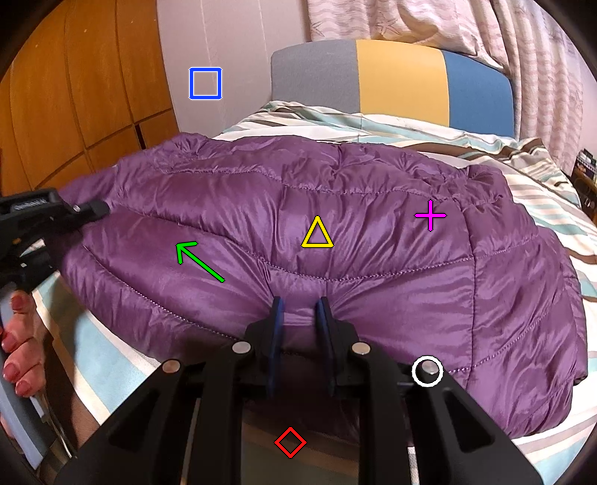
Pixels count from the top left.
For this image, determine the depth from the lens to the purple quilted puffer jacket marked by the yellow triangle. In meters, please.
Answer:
0.139
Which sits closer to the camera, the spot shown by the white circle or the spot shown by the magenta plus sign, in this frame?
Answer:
spot shown by the white circle
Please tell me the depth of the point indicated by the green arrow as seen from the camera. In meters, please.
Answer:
0.131
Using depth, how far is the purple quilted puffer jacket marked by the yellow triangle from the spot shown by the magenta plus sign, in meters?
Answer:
0.083
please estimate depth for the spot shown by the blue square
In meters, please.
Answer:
1.152
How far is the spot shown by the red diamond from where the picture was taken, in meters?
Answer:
0.083
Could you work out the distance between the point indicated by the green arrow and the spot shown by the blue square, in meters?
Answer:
1.613
